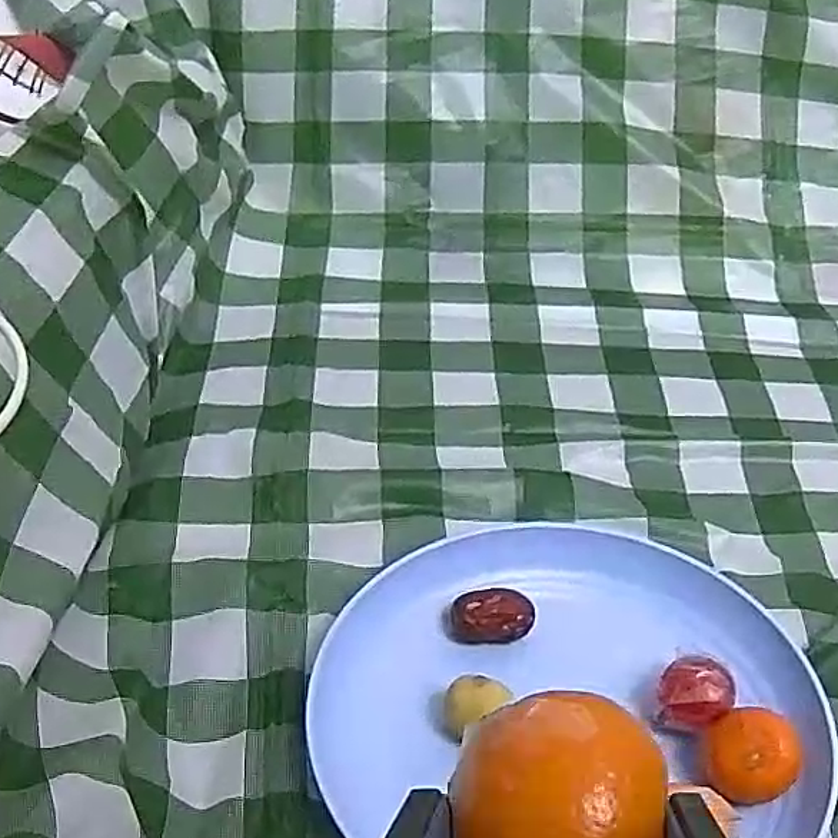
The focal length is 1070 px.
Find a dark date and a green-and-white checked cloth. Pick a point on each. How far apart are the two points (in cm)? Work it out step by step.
Dark date: pixel (494, 614), depth: about 41.9 cm
Green-and-white checked cloth: pixel (629, 52), depth: about 61.0 cm
Gap across the image: about 34.4 cm
Depth gap = 61.0 - 41.9 = 19.1 cm
Distance = sqrt(gap across the image^2 + depth gap^2) = sqrt(34.4^2 + 19.1^2) = 39.3 cm
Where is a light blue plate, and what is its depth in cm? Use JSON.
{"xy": [621, 607], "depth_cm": 44.6}
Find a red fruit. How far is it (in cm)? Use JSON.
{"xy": [692, 691], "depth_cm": 39.5}
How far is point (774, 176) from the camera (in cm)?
65.0
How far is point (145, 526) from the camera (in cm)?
44.0
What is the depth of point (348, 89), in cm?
58.7
